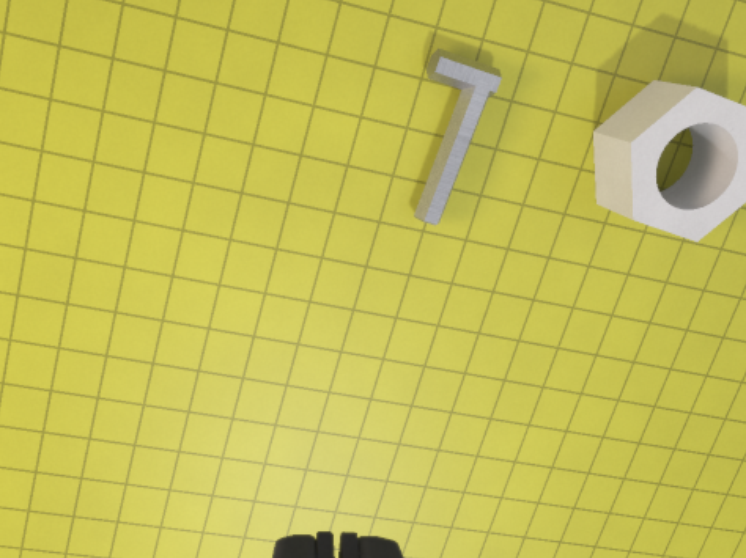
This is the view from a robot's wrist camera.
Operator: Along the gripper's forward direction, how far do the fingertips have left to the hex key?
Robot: ~14.3 cm
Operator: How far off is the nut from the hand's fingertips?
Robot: ~19.1 cm
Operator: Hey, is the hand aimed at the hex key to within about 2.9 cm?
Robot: no
